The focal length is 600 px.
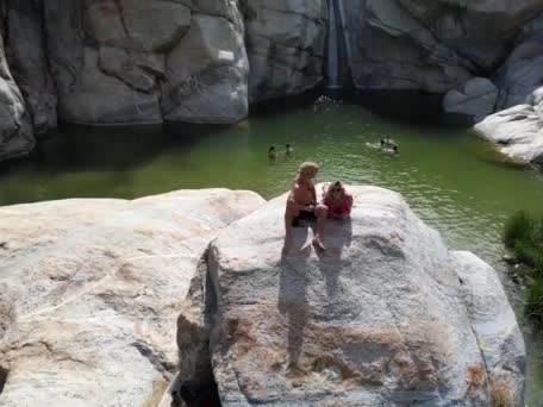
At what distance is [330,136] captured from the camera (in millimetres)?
25619

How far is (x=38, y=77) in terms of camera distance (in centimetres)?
2503

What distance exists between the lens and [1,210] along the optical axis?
1187 centimetres

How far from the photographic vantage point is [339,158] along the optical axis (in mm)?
22595

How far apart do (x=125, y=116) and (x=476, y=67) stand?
1946cm

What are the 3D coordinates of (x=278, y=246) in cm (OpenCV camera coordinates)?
(8, 52, 718)

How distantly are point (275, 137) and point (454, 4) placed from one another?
13589 millimetres

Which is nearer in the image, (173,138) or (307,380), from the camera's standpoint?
(307,380)

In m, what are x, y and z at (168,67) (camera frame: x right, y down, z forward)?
(-4.51, -5.98, 26.76)

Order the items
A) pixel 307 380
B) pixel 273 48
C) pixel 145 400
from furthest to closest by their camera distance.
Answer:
1. pixel 273 48
2. pixel 145 400
3. pixel 307 380

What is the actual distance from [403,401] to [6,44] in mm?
22780

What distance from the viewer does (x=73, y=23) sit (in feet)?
85.9

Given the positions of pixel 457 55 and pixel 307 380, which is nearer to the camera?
pixel 307 380

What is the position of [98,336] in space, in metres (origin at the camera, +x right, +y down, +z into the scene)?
(-2.30, 1.77, 8.16)

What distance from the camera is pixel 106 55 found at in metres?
26.0

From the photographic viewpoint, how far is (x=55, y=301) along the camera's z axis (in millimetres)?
8858

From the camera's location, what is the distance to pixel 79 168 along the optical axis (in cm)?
2078

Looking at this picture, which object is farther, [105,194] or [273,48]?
[273,48]

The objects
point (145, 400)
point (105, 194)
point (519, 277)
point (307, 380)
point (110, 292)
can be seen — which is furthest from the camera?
point (105, 194)

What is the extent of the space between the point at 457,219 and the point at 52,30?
62.4 feet

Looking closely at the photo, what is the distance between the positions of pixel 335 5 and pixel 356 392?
108ft

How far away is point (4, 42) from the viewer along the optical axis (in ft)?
78.3

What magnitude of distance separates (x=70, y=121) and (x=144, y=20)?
208 inches
